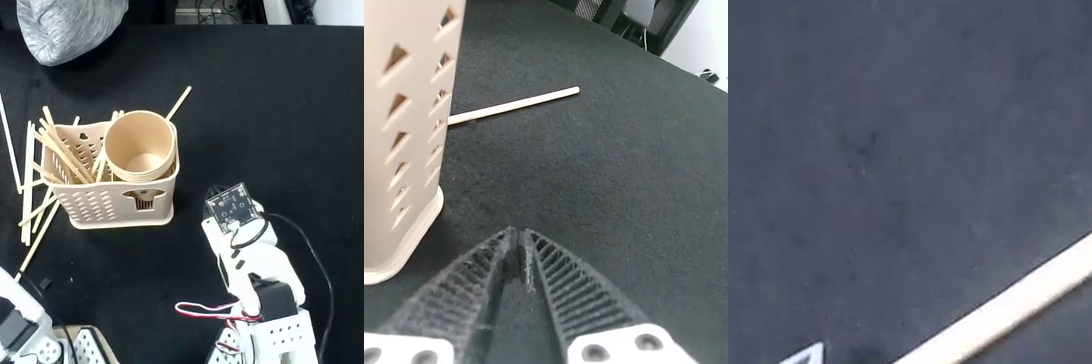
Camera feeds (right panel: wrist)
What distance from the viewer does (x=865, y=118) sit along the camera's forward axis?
0.16m

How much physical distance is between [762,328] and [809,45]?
62mm

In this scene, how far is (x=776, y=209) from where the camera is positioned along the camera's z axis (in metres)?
0.15

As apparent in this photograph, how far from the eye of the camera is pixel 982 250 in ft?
0.48

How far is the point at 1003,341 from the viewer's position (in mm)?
144

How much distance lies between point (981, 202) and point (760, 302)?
0.165 feet

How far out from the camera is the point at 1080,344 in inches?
5.63

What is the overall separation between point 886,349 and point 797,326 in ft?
0.06

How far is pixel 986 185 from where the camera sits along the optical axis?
151 millimetres

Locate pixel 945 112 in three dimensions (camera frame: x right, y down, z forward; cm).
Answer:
(0.7, -1.5, 15.5)

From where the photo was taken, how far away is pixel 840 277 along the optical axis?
0.15 metres

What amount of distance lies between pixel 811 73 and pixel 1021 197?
5.2 centimetres

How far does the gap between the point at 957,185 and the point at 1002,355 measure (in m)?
0.04

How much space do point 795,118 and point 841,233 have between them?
2.7 centimetres

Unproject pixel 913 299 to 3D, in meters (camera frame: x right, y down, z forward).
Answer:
(0.001, 0.024, 0.146)

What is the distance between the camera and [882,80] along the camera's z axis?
158 millimetres

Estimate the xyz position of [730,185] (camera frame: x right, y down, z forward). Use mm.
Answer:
(-38, 1, 153)

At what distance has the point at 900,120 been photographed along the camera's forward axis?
155 mm
